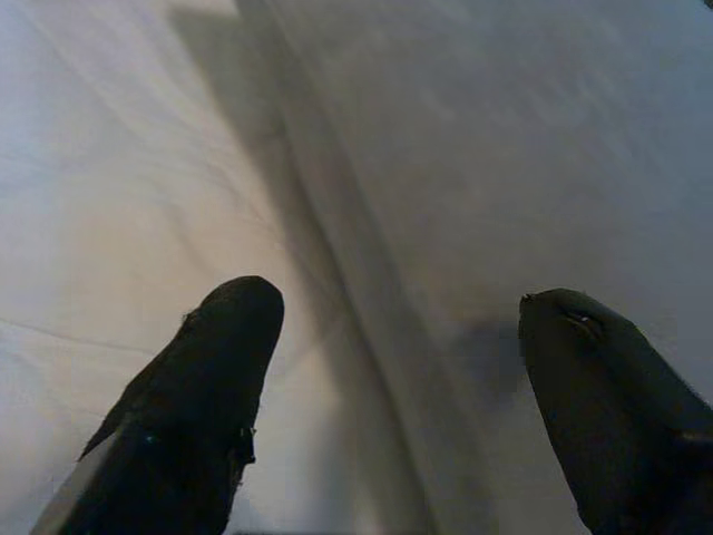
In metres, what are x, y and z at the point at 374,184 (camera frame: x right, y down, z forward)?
(0.004, -0.027, 0.148)

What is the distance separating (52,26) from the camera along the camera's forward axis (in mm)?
220

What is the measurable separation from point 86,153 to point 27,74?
1.82 inches

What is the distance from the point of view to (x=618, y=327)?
7.6 centimetres

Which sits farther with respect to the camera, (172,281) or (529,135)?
(172,281)

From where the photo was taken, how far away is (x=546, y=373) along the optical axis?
0.09 meters

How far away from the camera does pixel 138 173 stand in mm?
207

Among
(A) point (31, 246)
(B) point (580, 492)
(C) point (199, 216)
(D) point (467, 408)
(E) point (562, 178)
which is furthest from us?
(C) point (199, 216)

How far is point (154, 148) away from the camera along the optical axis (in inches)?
8.54

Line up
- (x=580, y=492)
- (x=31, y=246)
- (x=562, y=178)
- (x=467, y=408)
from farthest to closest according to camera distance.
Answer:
(x=31, y=246) → (x=562, y=178) → (x=467, y=408) → (x=580, y=492)

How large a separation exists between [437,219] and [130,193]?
0.14 metres

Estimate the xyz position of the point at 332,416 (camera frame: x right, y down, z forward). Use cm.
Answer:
(-1.2, 6.4, 19.9)

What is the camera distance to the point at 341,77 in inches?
6.81

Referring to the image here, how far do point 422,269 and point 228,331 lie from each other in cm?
6.4

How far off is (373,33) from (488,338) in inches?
5.09

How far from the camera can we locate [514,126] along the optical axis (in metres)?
0.15

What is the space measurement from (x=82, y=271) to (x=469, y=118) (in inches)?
6.08

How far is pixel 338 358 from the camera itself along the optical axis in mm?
213

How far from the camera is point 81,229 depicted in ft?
0.60

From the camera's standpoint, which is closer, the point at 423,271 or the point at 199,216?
the point at 423,271

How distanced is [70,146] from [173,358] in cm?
17.2

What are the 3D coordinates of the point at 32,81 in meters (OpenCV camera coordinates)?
(-0.146, -0.083, 0.202)

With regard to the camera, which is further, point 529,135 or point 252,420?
point 529,135
